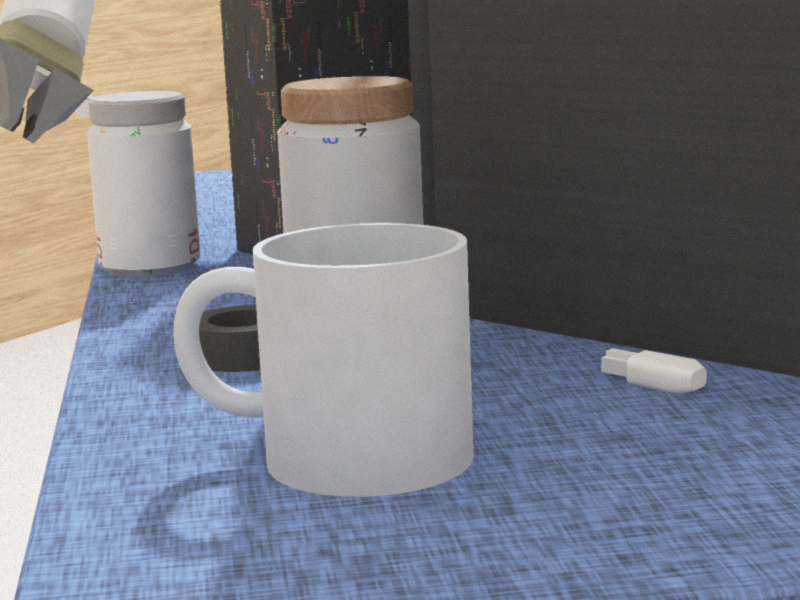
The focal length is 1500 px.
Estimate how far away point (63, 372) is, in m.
4.094
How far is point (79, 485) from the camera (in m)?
0.557
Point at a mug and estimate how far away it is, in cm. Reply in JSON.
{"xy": [350, 356], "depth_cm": 52.2}
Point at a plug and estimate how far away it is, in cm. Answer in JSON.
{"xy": [655, 370], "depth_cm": 63.6}
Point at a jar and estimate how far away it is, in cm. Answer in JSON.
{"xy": [143, 183], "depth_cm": 87.7}
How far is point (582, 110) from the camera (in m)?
0.698
